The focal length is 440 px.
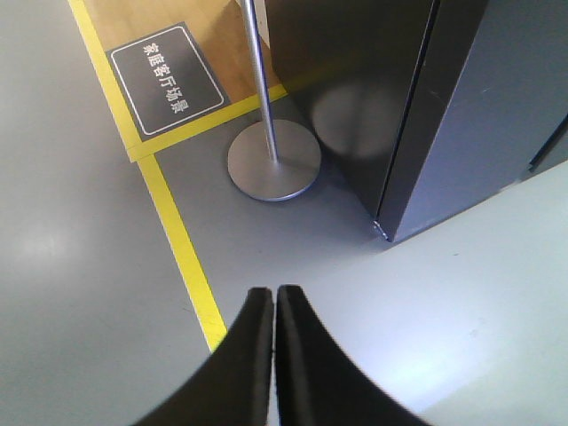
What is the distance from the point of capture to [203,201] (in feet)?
4.029

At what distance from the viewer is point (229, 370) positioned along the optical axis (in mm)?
70

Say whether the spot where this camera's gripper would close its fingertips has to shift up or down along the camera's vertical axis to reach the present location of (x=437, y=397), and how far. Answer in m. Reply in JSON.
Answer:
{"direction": "down", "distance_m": 0.409}

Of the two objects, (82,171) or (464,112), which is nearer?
(464,112)

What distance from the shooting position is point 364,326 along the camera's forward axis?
103.3 centimetres

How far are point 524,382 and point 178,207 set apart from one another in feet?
3.064

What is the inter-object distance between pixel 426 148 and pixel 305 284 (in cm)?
50.5

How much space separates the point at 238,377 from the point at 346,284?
1.047m

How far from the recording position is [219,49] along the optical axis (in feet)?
4.869

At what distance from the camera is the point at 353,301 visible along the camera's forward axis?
3.475 feet

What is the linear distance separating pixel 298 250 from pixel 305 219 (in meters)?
0.089

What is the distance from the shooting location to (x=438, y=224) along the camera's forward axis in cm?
112.2

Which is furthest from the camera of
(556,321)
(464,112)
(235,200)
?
(235,200)

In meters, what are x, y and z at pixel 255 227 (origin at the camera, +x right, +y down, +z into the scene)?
(-0.047, 0.087, 1.172)

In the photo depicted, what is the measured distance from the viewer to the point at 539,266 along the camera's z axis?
1047 millimetres

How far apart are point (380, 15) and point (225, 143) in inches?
28.46

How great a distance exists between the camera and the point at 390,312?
40.88 inches

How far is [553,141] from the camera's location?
101.6 cm

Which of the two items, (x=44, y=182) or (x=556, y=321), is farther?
(x=44, y=182)

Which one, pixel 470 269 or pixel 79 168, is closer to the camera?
pixel 470 269

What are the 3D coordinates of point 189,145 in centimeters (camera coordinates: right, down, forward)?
(-25.2, -15.3, 132.0)

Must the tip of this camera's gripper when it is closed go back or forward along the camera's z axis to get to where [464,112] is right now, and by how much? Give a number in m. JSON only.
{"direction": "forward", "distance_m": 0.543}

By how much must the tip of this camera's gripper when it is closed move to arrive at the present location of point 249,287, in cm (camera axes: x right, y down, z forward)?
(-5.8, 20.4, 98.0)

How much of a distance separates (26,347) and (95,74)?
87.8 centimetres

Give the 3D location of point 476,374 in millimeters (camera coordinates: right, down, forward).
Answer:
(447, 392, 963)

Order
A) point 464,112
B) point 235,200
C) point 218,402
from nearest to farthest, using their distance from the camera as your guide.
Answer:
point 218,402 < point 464,112 < point 235,200

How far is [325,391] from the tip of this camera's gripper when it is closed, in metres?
0.057
